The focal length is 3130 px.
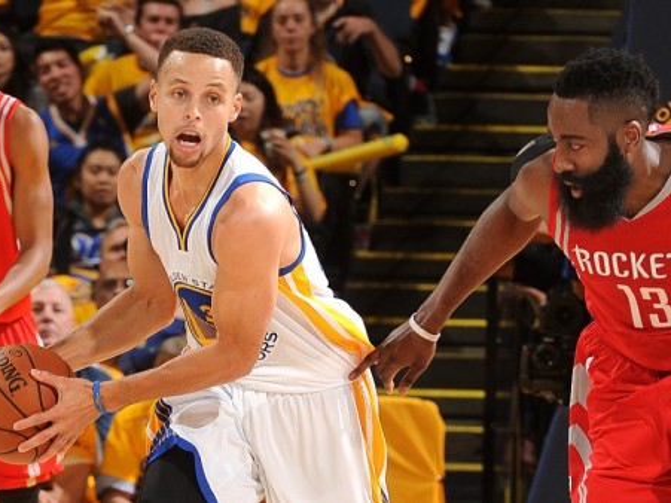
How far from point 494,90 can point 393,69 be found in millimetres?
1508

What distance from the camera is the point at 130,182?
885 centimetres

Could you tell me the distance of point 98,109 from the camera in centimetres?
1596

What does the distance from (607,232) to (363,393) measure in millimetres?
965

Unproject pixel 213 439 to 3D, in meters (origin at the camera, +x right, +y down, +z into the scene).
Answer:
(-0.32, 0.49, 8.16)

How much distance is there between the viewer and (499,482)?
1383cm

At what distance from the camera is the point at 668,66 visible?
36.5 ft

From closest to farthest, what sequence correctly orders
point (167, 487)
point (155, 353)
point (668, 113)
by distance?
1. point (167, 487)
2. point (668, 113)
3. point (155, 353)

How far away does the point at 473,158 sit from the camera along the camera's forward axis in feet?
56.8

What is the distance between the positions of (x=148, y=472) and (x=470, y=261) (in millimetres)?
1360

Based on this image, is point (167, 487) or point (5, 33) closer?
point (167, 487)

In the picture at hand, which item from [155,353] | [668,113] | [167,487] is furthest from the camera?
[155,353]

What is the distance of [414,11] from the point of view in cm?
1729

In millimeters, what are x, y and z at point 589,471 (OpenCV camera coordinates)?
(702, 605, 8647)

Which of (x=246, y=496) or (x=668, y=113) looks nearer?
(x=246, y=496)

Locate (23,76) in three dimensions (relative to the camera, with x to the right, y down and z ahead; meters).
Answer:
(-1.59, -0.89, 15.89)

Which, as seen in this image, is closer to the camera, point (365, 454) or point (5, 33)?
point (365, 454)

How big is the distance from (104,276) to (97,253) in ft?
2.45

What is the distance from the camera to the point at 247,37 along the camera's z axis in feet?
54.3

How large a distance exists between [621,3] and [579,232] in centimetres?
1024

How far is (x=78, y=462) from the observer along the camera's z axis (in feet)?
41.0

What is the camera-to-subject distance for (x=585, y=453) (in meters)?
9.00

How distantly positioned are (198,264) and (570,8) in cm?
1047
